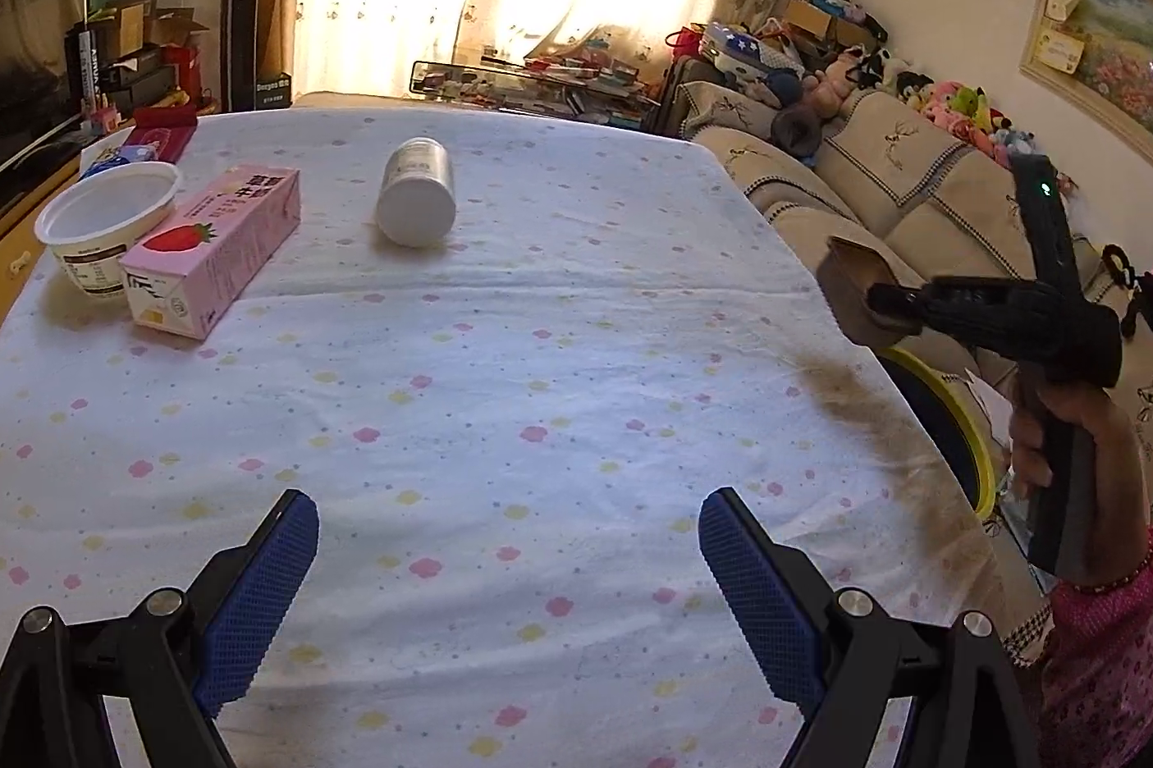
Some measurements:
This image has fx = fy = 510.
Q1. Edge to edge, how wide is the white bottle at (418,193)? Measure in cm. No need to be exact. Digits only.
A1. 4

